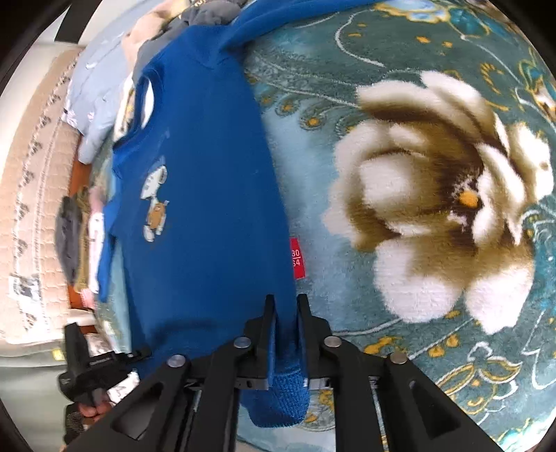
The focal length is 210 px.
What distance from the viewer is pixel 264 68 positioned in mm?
154

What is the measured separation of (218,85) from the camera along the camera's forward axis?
0.172 meters

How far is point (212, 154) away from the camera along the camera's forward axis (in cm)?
17.4

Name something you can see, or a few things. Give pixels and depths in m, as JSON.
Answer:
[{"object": "red size tag", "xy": [296, 259], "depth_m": 0.138}, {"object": "large cream flower", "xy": [434, 198], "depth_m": 0.091}]

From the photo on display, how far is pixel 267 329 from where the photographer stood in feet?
0.289

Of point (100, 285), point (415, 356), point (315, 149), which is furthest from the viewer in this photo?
point (100, 285)

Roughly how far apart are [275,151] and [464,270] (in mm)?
147

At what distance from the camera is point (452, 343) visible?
0.276ft

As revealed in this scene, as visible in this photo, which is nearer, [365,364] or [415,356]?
[365,364]

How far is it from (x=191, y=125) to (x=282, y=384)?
0.828 feet

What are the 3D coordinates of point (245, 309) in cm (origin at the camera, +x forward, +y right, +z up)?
(15.5, -2.8, -4.9)

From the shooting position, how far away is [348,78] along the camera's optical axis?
11.3 centimetres

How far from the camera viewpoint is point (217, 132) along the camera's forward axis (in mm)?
170

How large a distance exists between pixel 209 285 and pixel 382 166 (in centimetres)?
16.2

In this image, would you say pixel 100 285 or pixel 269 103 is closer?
pixel 269 103

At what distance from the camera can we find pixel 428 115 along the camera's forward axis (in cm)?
8.7

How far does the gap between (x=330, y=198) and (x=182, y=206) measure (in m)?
0.148

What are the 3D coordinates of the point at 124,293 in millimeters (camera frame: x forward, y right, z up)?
(356, -336, -104)
